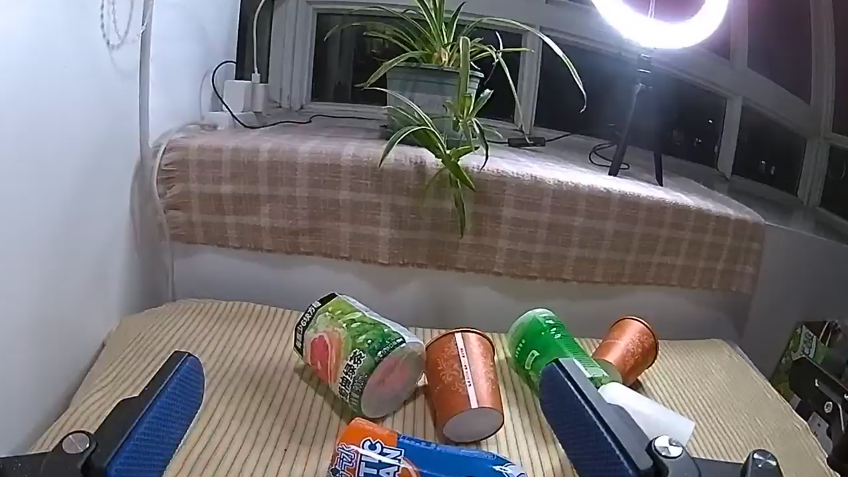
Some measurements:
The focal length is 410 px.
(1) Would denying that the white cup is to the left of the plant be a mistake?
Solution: no
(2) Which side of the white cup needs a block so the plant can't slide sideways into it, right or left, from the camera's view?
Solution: left
